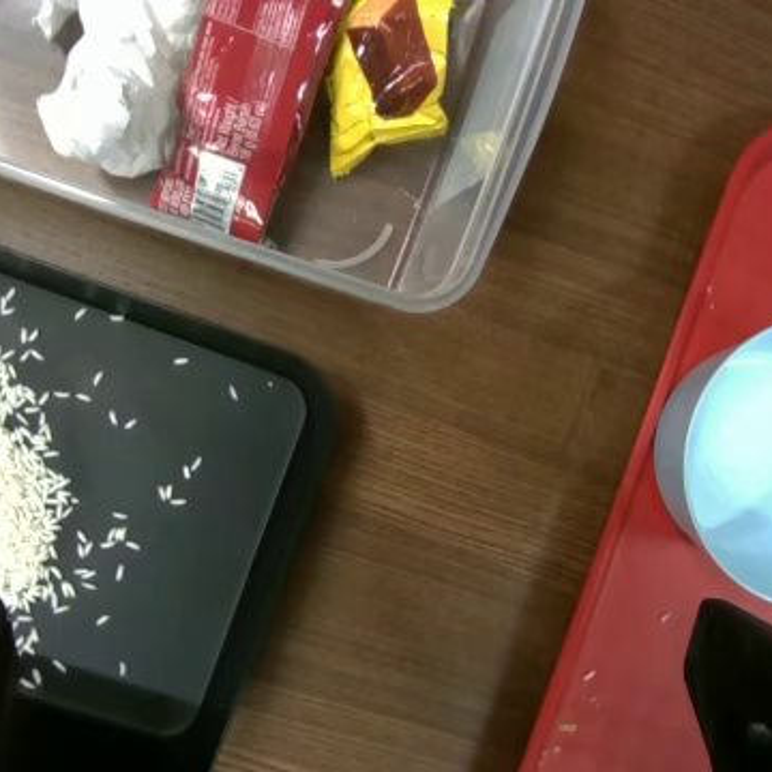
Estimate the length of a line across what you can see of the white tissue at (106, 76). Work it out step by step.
True size ~ 3.8 cm
Edge pixels: (66, 68), (176, 91)
Size in pixels = sqrt((176 - 66)**2 + (91 - 68)**2) = 112 px
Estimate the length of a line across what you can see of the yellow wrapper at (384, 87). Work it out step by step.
True size ~ 4.5 cm
Edge pixels: (329, 87), (442, 87)
Size in pixels = 442 - 329 = 113 px
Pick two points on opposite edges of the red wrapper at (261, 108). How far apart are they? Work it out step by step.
True size ~ 4.6 cm
Edge pixels: (185, 83), (305, 123)
Size in pixels = sqrt((305 - 185)**2 + (123 - 83)**2) = 126 px
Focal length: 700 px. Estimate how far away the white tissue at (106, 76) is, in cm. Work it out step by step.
Depth = focal length * true size / size in pixels = 700 * 3.8 / 112 = 23.8 cm
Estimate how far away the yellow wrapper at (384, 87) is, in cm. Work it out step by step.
Depth = focal length * true size / size in pixels = 700 * 4.5 / 113 = 27.9 cm
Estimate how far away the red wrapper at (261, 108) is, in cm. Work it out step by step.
Depth = focal length * true size / size in pixels = 700 * 4.6 / 126 = 25.6 cm
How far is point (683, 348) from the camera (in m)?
0.32
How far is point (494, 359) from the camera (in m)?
0.31
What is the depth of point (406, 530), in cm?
31.0
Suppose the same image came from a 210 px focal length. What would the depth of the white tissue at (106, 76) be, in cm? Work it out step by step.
Depth = focal length * true size / size in pixels = 210 * 3.8 / 112 = 7.1 cm
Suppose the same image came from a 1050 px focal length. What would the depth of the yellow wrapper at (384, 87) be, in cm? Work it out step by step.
Depth = focal length * true size / size in pixels = 1050 * 4.5 / 113 = 41.8 cm
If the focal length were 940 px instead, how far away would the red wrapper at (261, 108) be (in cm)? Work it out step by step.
Depth = focal length * true size / size in pixels = 940 * 4.6 / 126 = 34.3 cm
